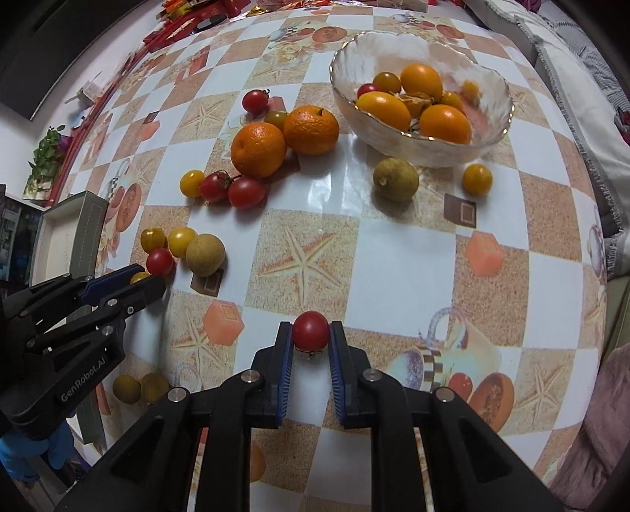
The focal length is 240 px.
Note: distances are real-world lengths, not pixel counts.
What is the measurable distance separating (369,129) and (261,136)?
0.064 m

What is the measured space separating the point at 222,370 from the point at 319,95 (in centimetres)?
22.6

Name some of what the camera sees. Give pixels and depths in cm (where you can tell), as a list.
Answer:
- glass bowl (494, 85)
- red cherry tomato (310, 329): 10.8 cm

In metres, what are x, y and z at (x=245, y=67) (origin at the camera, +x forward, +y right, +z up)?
(0.194, -0.071, 0.224)

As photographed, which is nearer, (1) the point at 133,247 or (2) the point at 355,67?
(2) the point at 355,67

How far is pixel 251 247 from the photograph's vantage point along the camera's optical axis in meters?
0.154

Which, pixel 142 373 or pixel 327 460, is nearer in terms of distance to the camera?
pixel 327 460

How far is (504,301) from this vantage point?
116 millimetres

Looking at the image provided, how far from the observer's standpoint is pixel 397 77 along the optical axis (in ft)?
0.436

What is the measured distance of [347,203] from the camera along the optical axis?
0.481ft

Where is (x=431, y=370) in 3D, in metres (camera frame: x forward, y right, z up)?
(0.120, 0.072, -0.059)

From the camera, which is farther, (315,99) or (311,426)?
(315,99)

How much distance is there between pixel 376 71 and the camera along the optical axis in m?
0.144

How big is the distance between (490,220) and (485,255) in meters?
0.025

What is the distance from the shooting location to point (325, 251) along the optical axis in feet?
0.474

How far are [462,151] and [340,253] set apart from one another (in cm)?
9.2

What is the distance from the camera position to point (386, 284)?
0.134 m

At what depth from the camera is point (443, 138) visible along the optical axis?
11.5cm
